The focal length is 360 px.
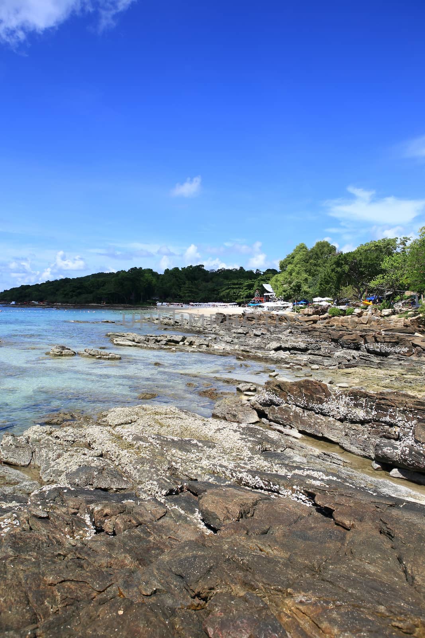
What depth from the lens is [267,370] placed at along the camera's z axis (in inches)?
882

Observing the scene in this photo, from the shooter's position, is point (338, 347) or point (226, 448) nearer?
point (226, 448)

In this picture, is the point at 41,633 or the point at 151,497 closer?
the point at 41,633

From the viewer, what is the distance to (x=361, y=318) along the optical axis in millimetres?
43562

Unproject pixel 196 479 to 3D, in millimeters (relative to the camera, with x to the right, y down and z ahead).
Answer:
(-308, 3099, 6934)

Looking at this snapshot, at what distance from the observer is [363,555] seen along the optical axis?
165 inches

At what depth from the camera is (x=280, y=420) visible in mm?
11203

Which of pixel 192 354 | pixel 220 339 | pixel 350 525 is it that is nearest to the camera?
pixel 350 525

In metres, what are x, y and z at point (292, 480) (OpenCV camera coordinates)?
(1.50, 3.04, 6.77)

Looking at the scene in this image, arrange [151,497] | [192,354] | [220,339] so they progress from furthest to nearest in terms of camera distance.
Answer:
[220,339] > [192,354] > [151,497]

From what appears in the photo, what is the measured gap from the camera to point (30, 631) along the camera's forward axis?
3156mm

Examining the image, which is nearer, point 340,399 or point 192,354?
point 340,399

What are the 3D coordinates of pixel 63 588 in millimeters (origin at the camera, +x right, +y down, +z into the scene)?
(-1510, 2724, 3627)

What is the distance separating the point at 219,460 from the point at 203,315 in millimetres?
60360

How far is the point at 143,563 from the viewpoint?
4.19m

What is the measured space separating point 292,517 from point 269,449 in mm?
3589

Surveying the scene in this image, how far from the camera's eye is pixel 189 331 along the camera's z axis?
4938 centimetres

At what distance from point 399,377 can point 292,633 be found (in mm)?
19420

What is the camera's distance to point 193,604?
3531 millimetres

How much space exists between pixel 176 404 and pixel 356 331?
25.9 m

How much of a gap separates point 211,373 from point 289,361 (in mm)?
7385

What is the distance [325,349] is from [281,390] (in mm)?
18418

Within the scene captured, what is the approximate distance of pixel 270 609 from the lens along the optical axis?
334 centimetres
